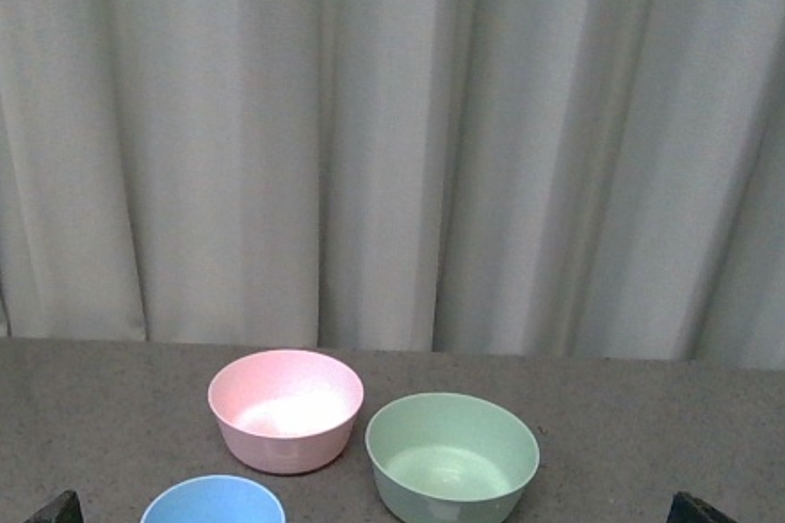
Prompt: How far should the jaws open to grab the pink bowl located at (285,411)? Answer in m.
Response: 0.11

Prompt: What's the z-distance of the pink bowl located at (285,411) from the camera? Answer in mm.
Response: 603

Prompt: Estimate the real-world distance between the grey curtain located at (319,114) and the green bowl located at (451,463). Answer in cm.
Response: 31

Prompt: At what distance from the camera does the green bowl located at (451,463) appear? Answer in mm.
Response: 541

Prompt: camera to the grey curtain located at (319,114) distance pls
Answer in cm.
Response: 61

